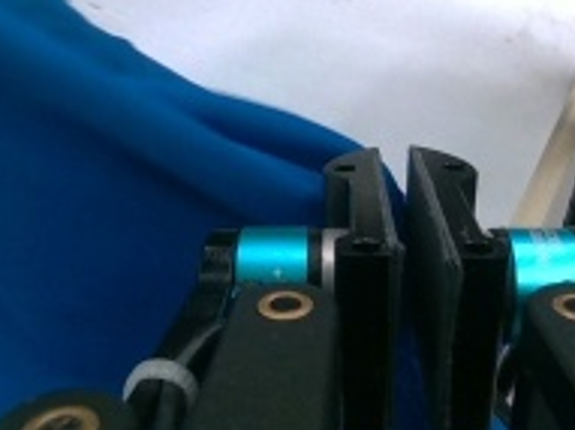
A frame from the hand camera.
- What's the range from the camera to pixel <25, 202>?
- Approx. 16.8 centimeters
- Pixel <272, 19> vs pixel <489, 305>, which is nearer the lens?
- Pixel <489, 305>
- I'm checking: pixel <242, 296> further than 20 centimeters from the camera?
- No
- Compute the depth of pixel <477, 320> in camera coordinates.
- Approx. 8.5 centimeters
